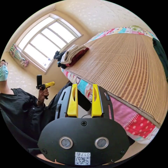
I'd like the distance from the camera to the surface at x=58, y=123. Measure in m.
0.042 metres or so.
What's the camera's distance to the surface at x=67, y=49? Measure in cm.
It's roughly 130.8 centimetres from the lens.
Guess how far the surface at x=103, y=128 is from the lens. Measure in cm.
It's 3.8 centimetres away.
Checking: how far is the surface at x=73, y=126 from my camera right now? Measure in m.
0.041 metres.
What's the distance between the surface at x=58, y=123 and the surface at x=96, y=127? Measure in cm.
It comes to 4.2 centimetres.
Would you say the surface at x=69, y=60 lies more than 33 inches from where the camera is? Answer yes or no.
no
